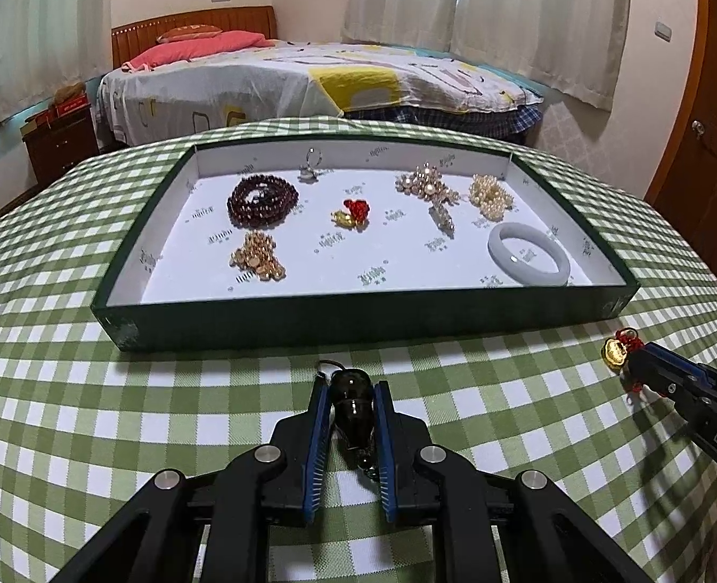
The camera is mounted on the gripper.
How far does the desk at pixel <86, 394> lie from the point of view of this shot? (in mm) 117 mm
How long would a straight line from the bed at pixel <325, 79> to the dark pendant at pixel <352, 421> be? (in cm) 53.4 cm
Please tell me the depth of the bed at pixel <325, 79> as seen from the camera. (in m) 0.460 m
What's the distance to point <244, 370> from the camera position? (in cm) 14.1 cm
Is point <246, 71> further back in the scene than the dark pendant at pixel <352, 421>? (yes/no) Yes
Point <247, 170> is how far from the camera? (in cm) 28.2 cm
